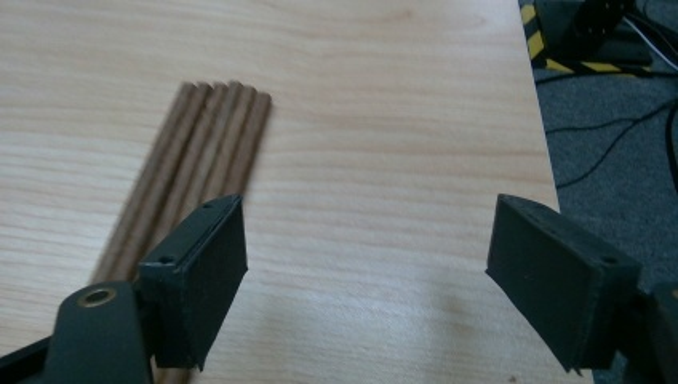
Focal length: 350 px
From the camera's viewpoint, is the spot at (474,284) closer in than the spot at (299,84)? (yes/no) yes
Need to know the nearer one: the spot at (669,160) or the spot at (194,173). the spot at (194,173)
Give me the depth of the spot at (581,146). A rough figure will do. 35 inches
Find which of the spot at (95,293) and the spot at (251,76) lies farther from the camera. the spot at (251,76)
